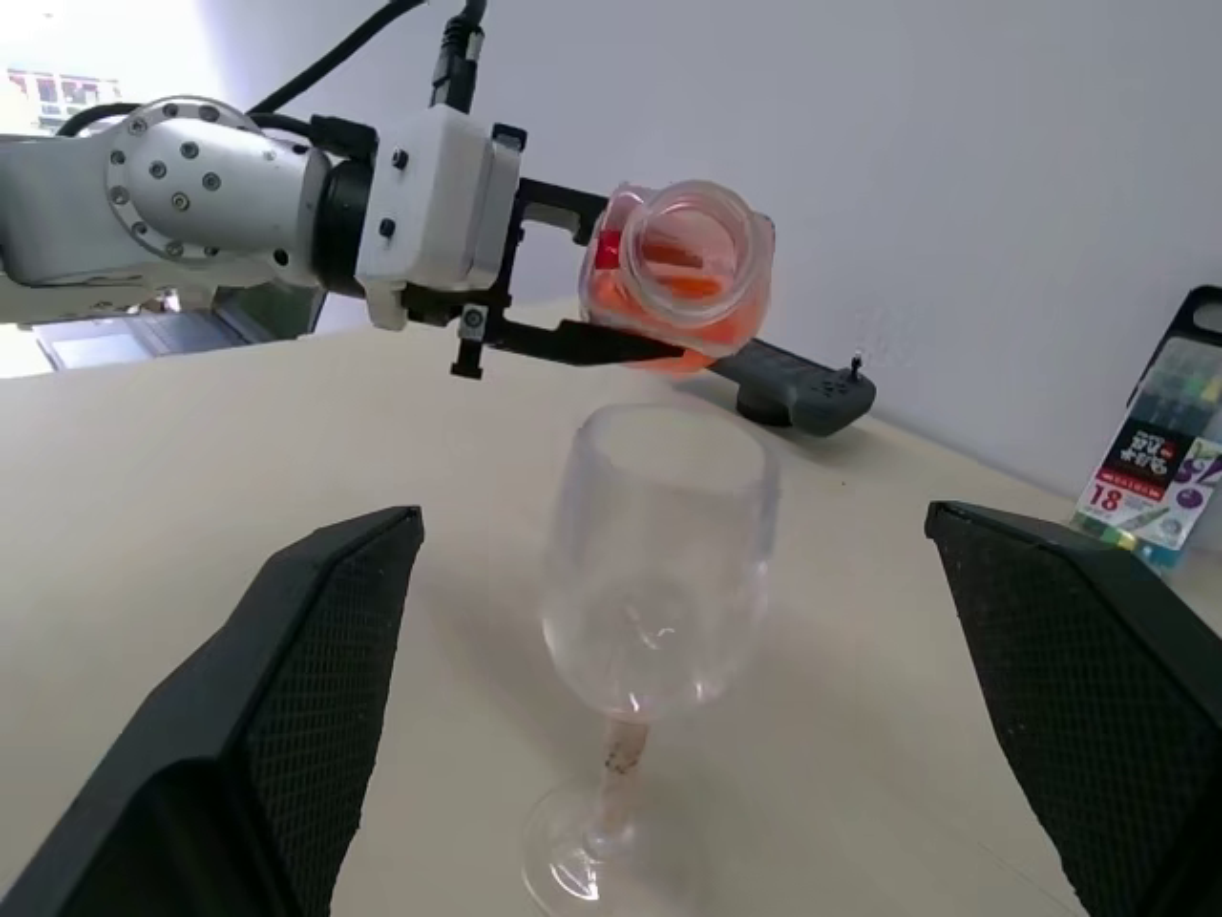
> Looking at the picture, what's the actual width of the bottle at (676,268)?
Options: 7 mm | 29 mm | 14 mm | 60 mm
60 mm
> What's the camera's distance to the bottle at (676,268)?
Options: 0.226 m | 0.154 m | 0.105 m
0.226 m
